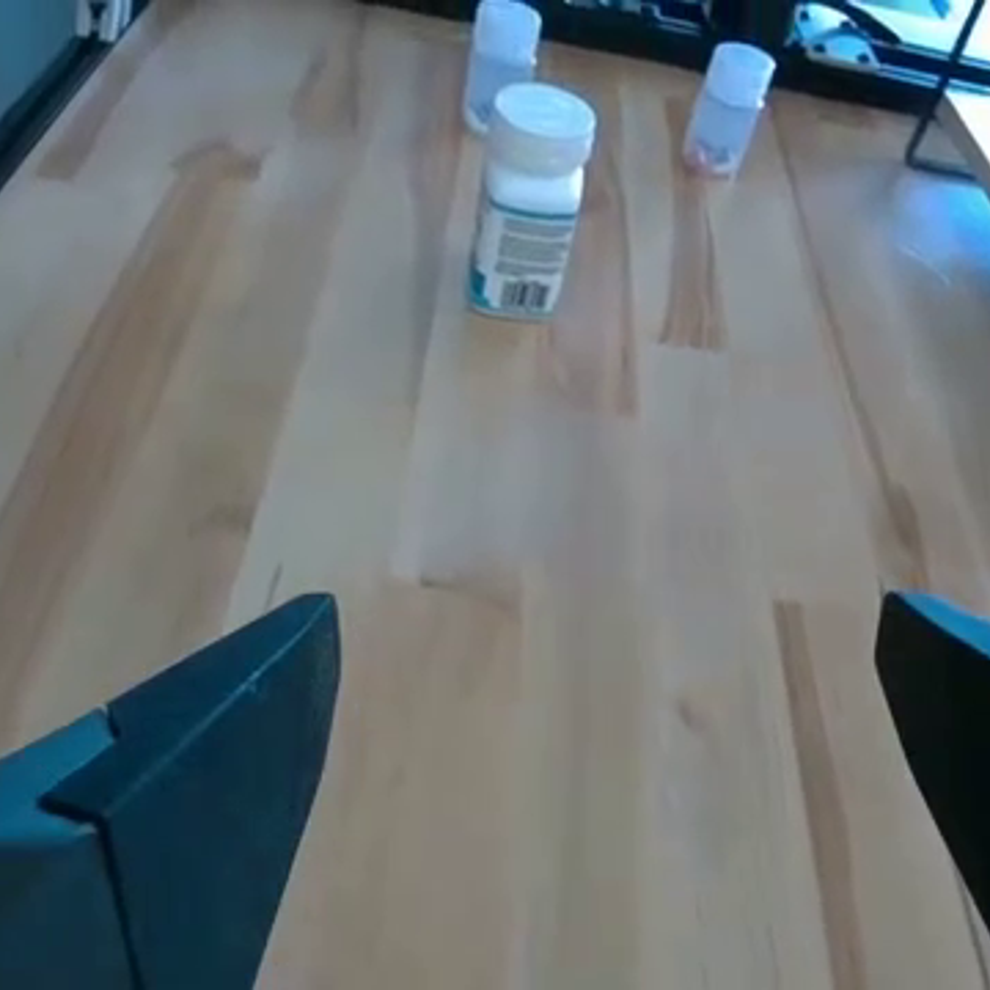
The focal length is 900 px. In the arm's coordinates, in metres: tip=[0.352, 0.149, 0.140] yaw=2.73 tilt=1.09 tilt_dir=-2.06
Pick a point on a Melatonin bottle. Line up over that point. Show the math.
Melatonin bottle: at (532, 196)
Spot straight below the gripper: (507, 967)
Error right in the picture ≈ -0.008 m, ignoring height (the point only appears right of the landing spot because of the viewpoint)
Error up in the picture ≈ 0.253 m
Picture right, in the arm's axes = (cos(yaw), sin(yaw)) = (cos(2.73), sin(2.73)) = (-0.916, 0.400)
Picture up, in the arm's axes = (-sin(yaw), cos(yaw)) = (-0.400, -0.916)
Move = error right × picture right + error up × picture up = -0.008 × (-0.916, 0.400) + 0.253 × (-0.400, -0.916) = (-0.094, -0.235) m
Target = tip + move = (0.352, 0.149) + (-0.094, -0.235) = (0.258, -0.086) m
Distance to move = √((-0.094)² + (-0.235)²) = 0.253 m
Lined up to begin with (within 0.02 m)? 0.253 ≥ 0.02, so no
